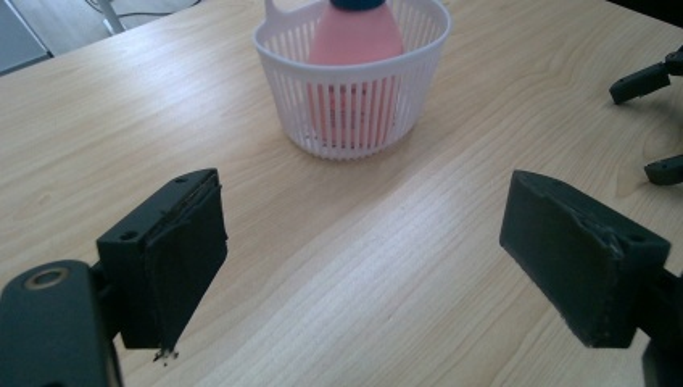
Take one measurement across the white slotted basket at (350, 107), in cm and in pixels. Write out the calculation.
Real span ≈ 11.9 cm
Opposite edges: (268, 79), (430, 79)
Span in pixels = 430 − 268 = 162 px
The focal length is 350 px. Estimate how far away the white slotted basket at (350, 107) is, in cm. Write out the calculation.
Depth = focal length × real span ÷ span in pixels = 350 × 11.9 ÷ 162 = 25.7 cm
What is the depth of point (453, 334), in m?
0.21
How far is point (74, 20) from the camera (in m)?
1.59
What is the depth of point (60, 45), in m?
1.48
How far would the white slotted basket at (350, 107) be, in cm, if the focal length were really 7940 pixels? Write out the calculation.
Depth = focal length × real span ÷ span in pixels = 7940 × 11.9 ÷ 162 = 583.2 cm
